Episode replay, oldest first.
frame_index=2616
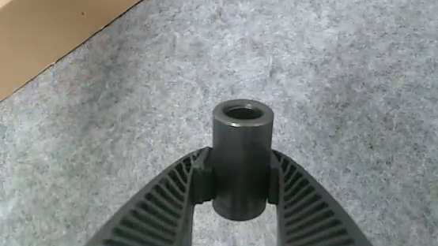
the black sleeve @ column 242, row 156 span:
43 millimetres
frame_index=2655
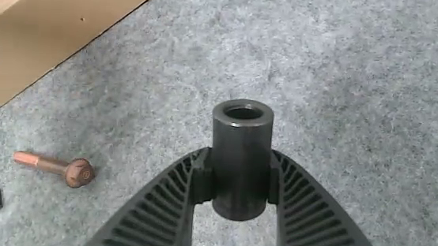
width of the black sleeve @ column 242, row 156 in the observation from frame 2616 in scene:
20 millimetres
